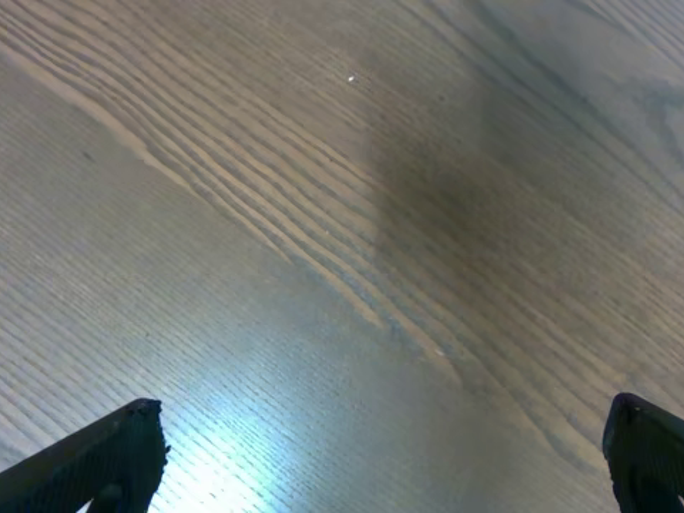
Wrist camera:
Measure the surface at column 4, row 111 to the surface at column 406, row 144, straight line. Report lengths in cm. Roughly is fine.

27 cm

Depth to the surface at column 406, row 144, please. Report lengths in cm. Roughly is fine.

32 cm

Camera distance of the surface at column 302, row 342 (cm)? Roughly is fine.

30 cm

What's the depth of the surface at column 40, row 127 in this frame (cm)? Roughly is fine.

32 cm

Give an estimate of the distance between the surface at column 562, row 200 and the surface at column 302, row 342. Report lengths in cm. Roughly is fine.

21 cm

